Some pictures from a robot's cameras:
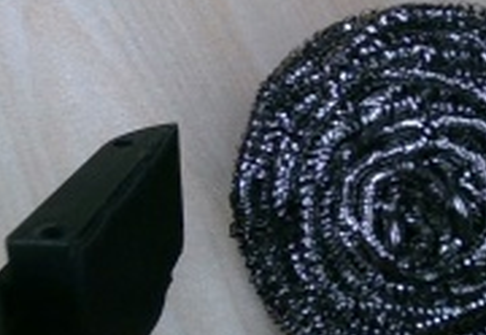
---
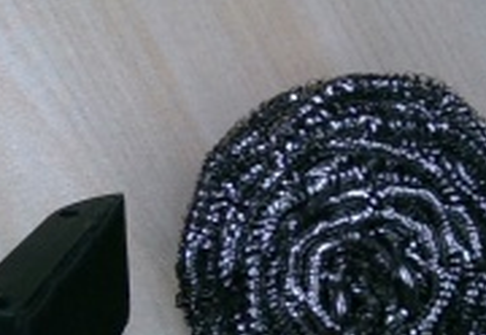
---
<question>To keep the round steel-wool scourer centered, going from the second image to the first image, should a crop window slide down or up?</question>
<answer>up</answer>
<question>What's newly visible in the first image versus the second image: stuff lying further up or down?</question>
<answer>down</answer>
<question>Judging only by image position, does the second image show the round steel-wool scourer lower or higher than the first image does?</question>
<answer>lower</answer>
